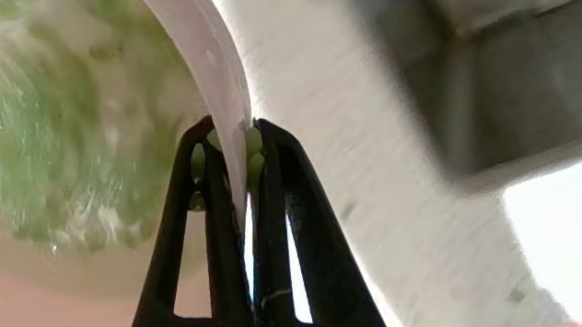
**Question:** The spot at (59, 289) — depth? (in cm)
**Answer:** 17.0 cm.

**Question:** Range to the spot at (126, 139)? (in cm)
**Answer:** 15.7 cm.

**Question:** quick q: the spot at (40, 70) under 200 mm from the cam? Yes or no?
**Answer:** Yes.

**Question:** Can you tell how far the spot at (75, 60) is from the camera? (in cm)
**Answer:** 15.2 cm.

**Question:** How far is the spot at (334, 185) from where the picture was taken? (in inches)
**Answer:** 13.6 in.

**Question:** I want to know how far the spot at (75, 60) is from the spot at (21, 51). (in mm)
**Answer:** 16 mm.

